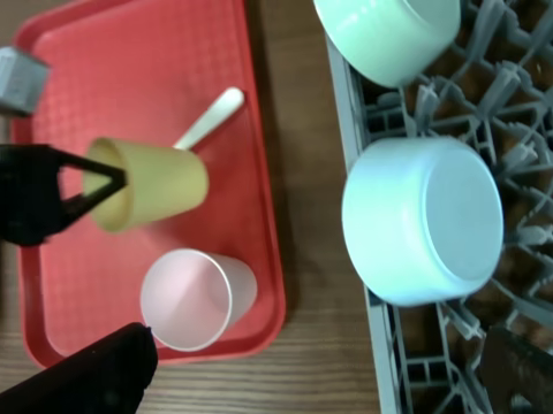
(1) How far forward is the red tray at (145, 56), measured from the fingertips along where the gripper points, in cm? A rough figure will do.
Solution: 37 centimeters
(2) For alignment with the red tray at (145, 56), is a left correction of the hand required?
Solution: yep
